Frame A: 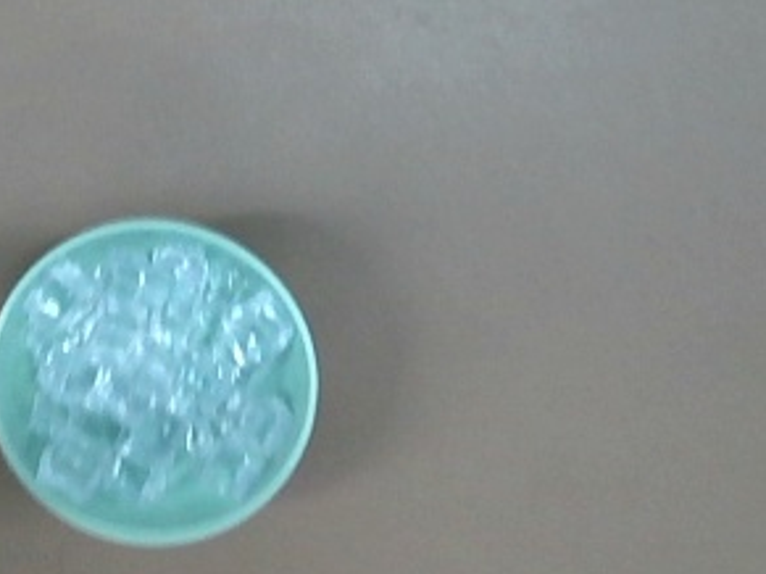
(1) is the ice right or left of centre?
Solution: Left.
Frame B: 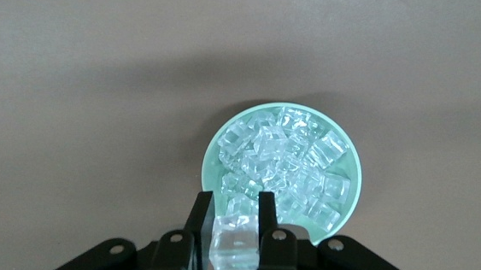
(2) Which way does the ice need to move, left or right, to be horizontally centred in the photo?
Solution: Left.
